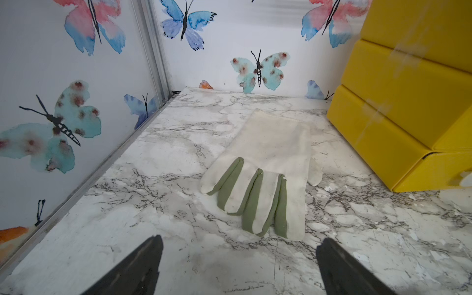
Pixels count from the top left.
State the distance between the gripper fingertips and the yellow drawer located at (417, 90).
A: 2.6 in
B: 10.6 in
C: 5.2 in
B
